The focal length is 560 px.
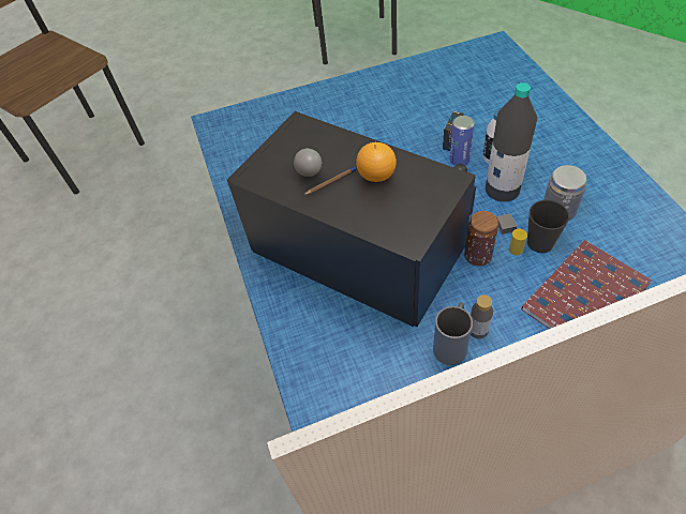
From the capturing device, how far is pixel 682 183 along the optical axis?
2.337 metres

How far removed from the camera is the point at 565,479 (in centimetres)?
140.8

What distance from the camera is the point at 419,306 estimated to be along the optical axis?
1.149m

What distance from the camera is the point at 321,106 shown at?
1.680 metres

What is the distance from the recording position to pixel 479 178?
1452 millimetres

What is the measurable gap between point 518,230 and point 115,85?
1.967 m

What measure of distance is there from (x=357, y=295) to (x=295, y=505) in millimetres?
829

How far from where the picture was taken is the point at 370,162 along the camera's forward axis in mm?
1091

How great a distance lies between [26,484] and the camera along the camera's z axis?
5.973 feet

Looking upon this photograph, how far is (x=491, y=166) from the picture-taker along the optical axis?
134.3cm

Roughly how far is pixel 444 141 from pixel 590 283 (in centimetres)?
54.2

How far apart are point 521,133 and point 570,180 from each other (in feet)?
0.552

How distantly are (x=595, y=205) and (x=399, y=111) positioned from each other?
0.612m

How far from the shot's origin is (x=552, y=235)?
1.222m

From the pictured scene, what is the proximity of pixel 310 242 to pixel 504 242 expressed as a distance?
0.473 meters

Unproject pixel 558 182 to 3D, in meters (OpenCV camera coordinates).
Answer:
(0.495, -0.171, 1.264)

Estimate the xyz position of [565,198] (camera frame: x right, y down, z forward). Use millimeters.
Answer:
(514, -135, 1274)

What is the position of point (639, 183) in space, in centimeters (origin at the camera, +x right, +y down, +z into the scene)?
(75.7, -18.8, 139.6)
